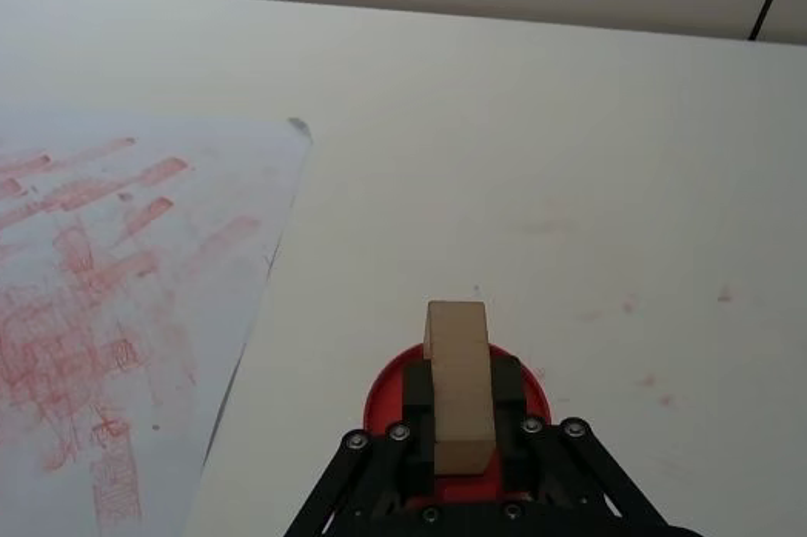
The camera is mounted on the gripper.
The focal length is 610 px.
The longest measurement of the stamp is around 46mm.
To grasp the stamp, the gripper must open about 16mm.
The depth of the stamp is 162mm.
